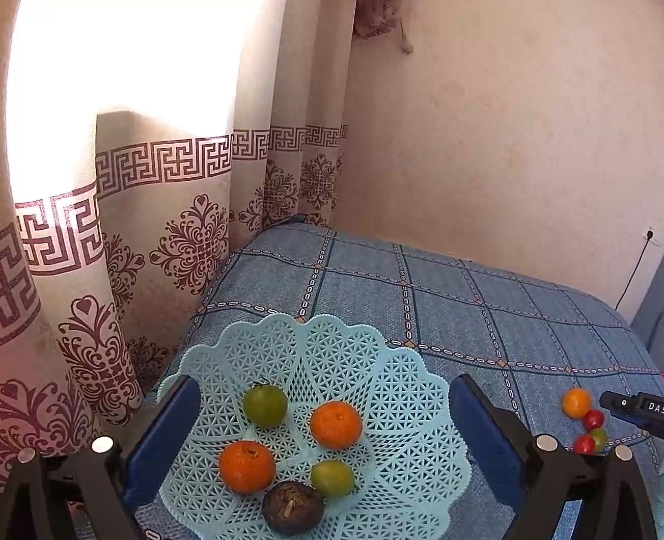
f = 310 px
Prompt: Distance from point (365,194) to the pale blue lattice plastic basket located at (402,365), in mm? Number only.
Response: 991

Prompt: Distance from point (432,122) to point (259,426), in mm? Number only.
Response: 1115

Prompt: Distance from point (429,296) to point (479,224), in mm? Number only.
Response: 852

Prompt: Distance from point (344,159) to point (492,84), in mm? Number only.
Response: 649

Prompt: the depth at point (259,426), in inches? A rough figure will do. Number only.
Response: 9

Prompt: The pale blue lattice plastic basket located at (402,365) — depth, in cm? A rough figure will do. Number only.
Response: 26

